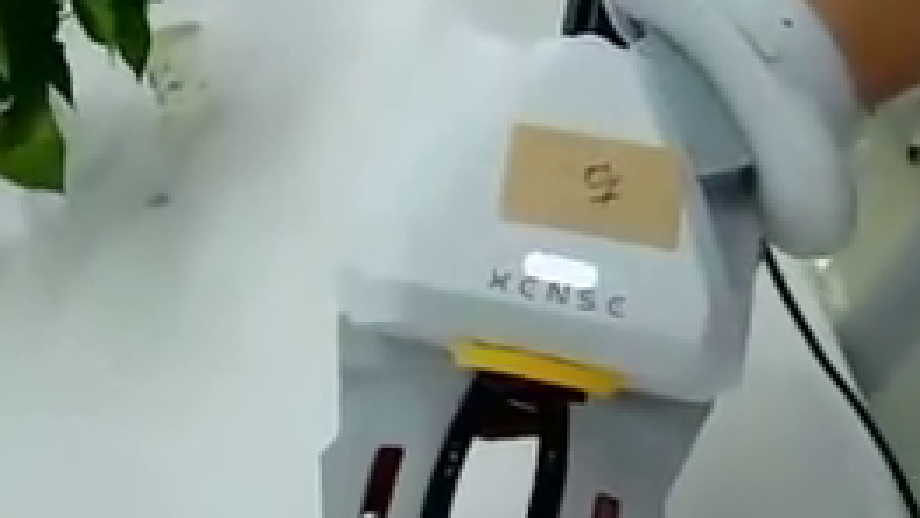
Camera distance of the tan sticker at pixel [578, 183]? Use a full sentence.
Answer:
The z-distance from the camera to the tan sticker at pixel [578, 183] is 103 mm.
The tan sticker at pixel [578, 183]: how long? Use a full sentence.
Answer:
Taking its longest dimension, the tan sticker at pixel [578, 183] measures about 26 mm.
